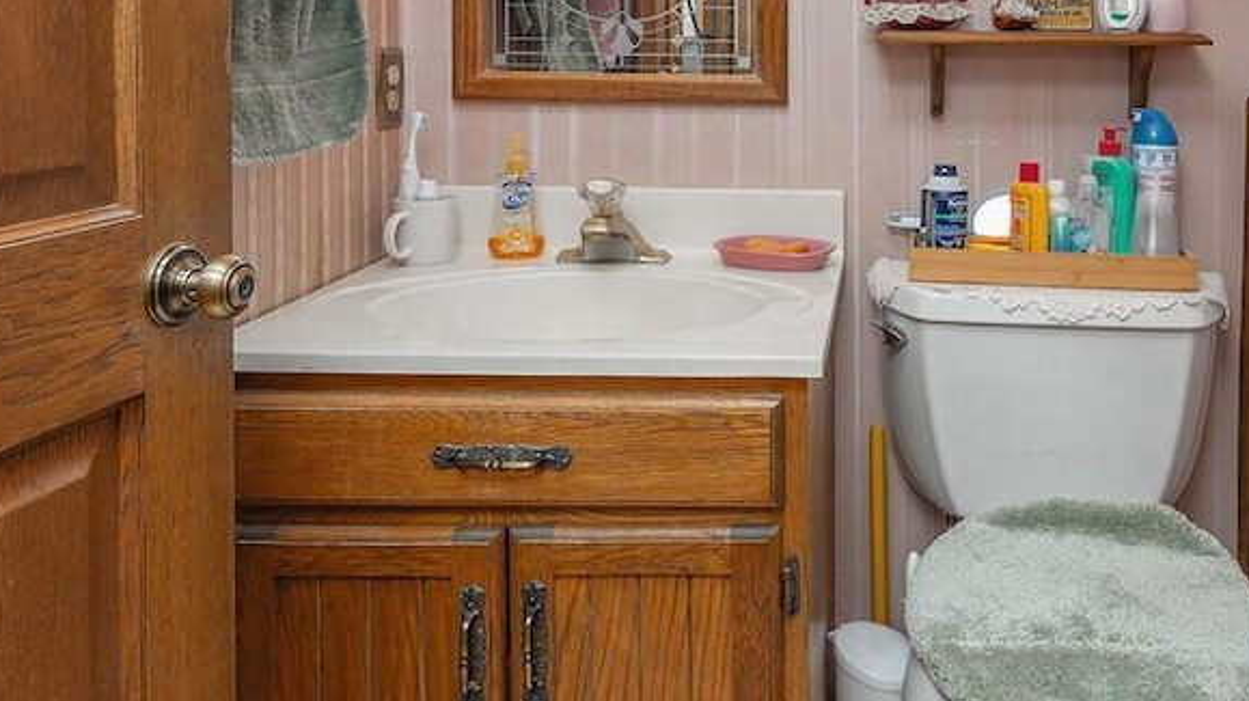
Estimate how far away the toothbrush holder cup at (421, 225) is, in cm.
247.7
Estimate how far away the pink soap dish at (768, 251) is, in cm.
248.3
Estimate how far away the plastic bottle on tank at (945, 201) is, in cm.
244.5
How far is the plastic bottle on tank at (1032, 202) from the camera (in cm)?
229.5
